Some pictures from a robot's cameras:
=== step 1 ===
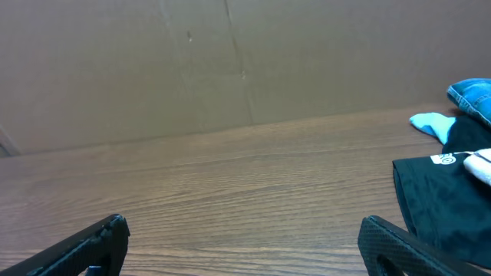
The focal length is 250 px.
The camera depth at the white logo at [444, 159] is 14 inches.
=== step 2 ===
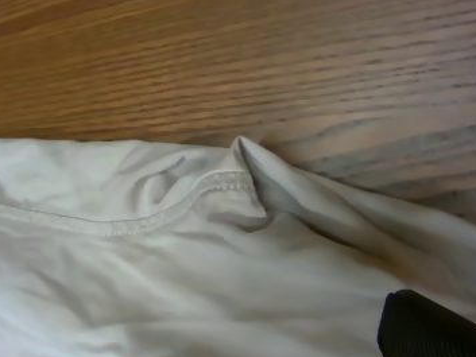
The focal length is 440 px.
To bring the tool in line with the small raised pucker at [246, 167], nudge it right.
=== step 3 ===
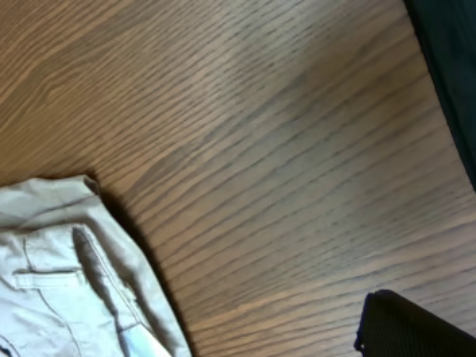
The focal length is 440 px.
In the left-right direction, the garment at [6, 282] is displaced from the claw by 5 inches to the left.
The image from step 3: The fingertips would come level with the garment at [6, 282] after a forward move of 7 inches.
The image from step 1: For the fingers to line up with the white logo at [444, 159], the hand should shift 11 inches to the right.
